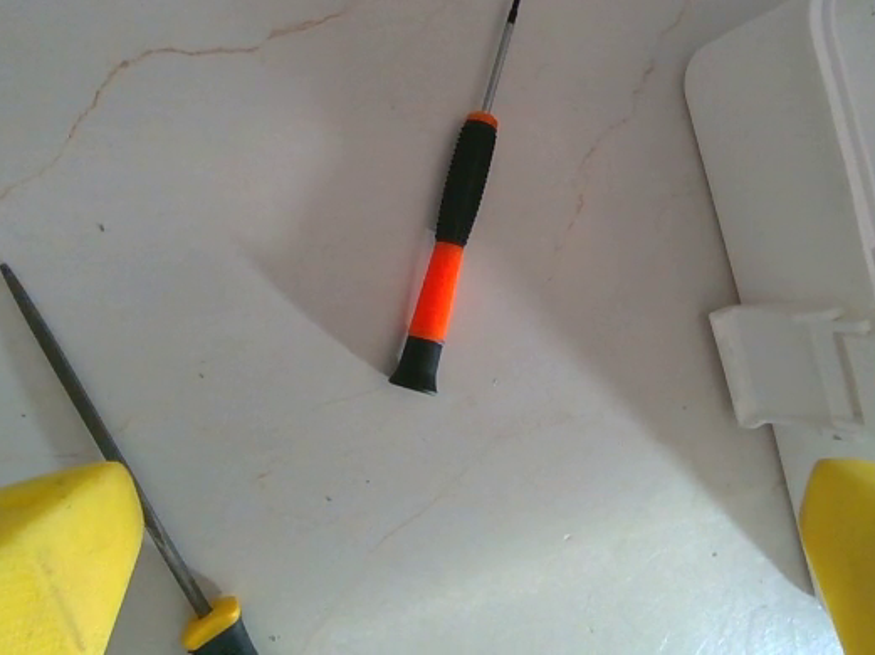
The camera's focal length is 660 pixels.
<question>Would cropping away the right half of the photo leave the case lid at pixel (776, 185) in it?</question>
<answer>no</answer>
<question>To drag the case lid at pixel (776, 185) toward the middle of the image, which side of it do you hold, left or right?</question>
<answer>left</answer>
